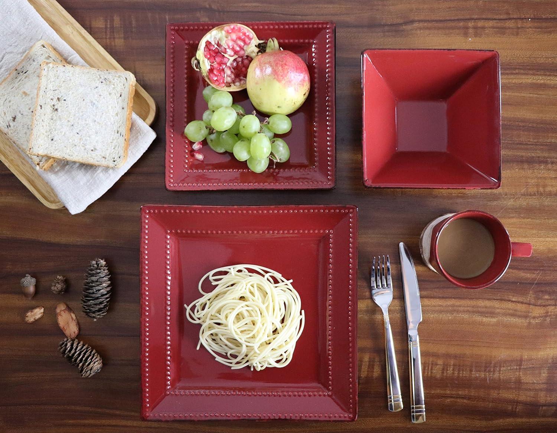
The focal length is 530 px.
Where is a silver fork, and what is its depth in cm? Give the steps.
Position in the image: (384, 303)
Endpoints: (378, 258), (395, 411)
Apparent size = √((395 - 378)² + (411 - 258)²) = 154 px
Actual size ≈ 19.4 cm
Depth = focal length · actual size / apparent size = 530 · 19.4 / 154 = 66.8 cm
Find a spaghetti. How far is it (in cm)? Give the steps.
Position in the image: (248, 317)
Endpoints: (198, 288), (295, 341)
Apparent size = √((295 - 198)² + (341 - 288)²) = 111 px
Actual size ≈ 13.7 cm
Depth = focal length · actual size / apparent size = 530 · 13.7 / 111 = 65.4 cm
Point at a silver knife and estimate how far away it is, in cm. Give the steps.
Position in the image: (413, 333)
Endpoints: (403, 243), (418, 422)
Apparent size = √((418 - 403)² + (422 - 243)²) = 180 px
Actual size ≈ 22.5 cm
Depth = focal length · actual size / apparent size = 530 · 22.5 / 180 = 66.2 cm
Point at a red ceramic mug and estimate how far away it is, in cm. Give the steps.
Position in the image: (498, 251)
Endpoints: (420, 241), (530, 255)
Apparent size = √((530 - 420)² + (255 - 241)²) = 111 px
Actual size ≈ 12.9 cm
Depth = focal length · actual size / apparent size = 530 · 12.9 / 111 = 61.6 cm
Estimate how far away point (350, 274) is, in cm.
64.1
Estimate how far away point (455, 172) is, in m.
0.634
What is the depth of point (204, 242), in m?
0.675
